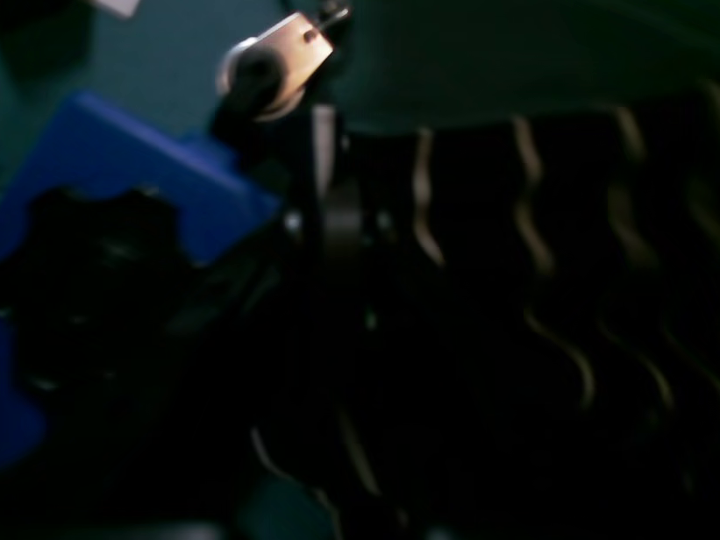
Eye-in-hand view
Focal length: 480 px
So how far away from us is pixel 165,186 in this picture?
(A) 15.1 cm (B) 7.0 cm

(A)

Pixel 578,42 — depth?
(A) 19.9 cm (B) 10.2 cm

(A)

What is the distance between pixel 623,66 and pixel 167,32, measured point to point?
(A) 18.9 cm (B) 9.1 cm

(A)

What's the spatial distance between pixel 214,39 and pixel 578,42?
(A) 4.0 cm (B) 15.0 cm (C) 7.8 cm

(B)

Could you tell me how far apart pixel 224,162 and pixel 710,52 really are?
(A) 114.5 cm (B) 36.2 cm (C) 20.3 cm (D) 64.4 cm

(C)

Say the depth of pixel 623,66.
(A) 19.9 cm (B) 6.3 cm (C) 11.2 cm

(A)

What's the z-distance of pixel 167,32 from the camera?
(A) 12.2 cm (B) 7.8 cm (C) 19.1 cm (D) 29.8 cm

(C)

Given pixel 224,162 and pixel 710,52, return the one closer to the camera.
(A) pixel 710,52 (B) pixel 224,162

(B)

